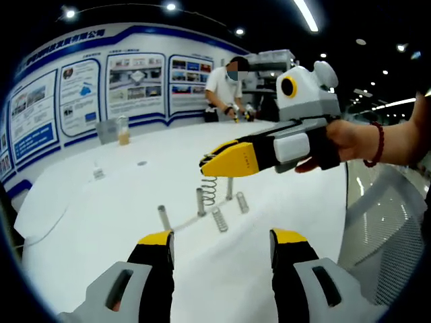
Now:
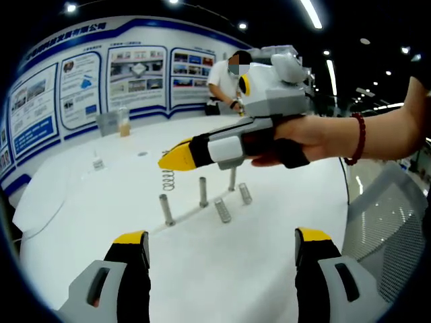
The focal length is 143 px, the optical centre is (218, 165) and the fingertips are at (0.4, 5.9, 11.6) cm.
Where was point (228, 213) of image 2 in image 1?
[225, 223]
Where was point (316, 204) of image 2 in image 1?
[314, 210]
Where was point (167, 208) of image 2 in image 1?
[165, 219]
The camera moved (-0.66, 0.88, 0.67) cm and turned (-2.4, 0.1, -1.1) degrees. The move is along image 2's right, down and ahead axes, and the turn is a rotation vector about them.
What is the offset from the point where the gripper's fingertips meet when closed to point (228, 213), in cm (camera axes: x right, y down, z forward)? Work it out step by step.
In image 1: (225, 223)
Lens distortion: small
Without the rotation = (225, 223) rotated by (2.4, -0.1, 1.1) degrees = (224, 216)
Shift in x = 224 - 228 = -4 px, too small to triangulate
Depth by eye: about 23.4 cm
Right of the camera: about 1.6 cm
Down from the camera: about 8.3 cm
From the fingertips = (right, down, depth) - fingertips = (1.6, 8.3, 23.4) - (0.4, 5.9, 11.6) = (1.2, 2.4, 11.8) cm
Would the fingertips close on that exact spot? no
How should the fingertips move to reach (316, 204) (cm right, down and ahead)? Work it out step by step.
In image 1: (314, 210)
Lens distortion: too large to triangulate
Depth by eye: about 24.8 cm
Right of the camera: about 21.0 cm
Down from the camera: about 8.6 cm
From the fingertips = (right, down, depth) - fingertips = (21.0, 8.6, 24.8) - (0.4, 5.9, 11.6) = (20.6, 2.7, 13.2) cm
Would the fingertips close on that exact spot? no
